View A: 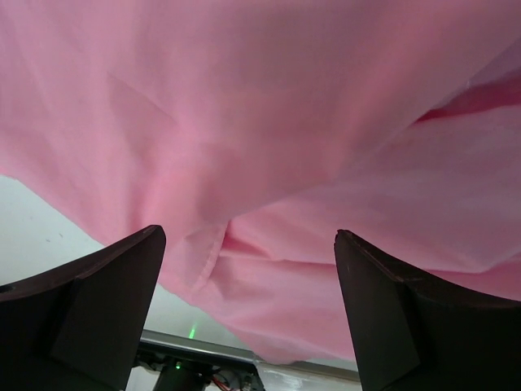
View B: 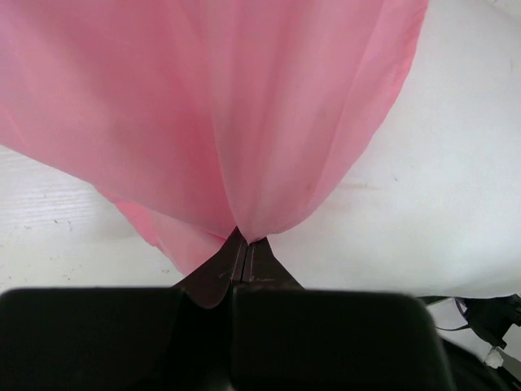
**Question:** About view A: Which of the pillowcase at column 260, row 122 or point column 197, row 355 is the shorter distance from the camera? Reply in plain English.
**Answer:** The nearer one is the pillowcase at column 260, row 122.

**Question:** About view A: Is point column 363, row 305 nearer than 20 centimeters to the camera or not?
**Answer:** yep

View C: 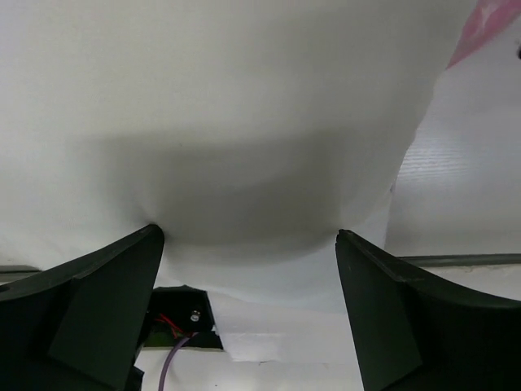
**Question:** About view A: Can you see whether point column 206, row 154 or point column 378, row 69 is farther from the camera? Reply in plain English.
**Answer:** Point column 206, row 154.

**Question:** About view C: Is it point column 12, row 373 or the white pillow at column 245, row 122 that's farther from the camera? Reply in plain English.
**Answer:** The white pillow at column 245, row 122, by depth.

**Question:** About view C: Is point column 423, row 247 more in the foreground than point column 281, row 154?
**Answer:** nope

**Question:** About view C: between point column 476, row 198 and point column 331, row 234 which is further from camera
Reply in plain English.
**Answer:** Point column 476, row 198, it's more distant.

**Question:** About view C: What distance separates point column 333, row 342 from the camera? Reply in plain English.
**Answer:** Looks like 38.4 centimeters.

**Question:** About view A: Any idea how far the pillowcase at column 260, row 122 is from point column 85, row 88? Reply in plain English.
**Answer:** ~10.0 centimeters

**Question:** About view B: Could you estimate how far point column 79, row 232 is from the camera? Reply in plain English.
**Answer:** Estimated at 33.0 centimeters.

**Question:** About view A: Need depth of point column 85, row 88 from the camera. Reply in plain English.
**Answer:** Maybe 17.3 centimeters.

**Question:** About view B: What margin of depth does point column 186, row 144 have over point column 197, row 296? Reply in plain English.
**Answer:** About 10.4 centimeters.

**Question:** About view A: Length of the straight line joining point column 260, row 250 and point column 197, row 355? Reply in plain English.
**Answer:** About 25.4 centimeters apart.

